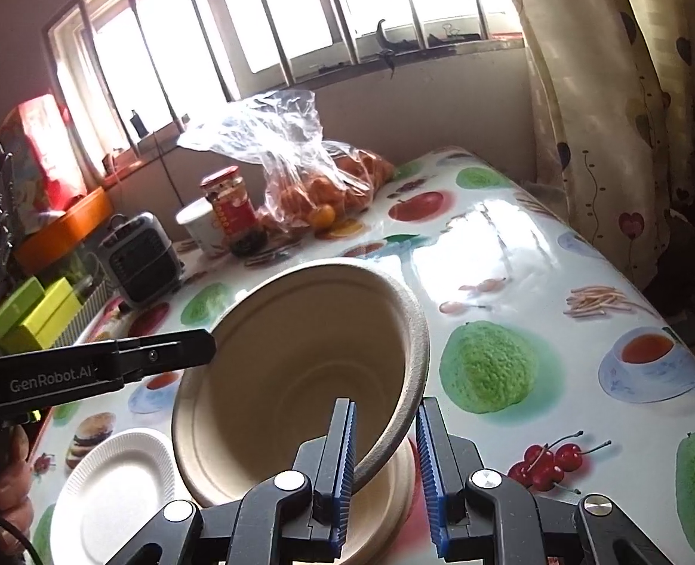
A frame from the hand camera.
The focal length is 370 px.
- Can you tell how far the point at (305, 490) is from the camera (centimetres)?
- 7.2 cm
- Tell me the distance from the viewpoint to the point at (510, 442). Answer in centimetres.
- 19.6 cm
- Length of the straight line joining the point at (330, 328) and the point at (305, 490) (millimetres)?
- 120 mm
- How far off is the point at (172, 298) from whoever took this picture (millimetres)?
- 544 mm
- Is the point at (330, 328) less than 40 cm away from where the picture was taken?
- yes
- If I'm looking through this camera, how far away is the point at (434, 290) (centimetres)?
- 34.7 cm
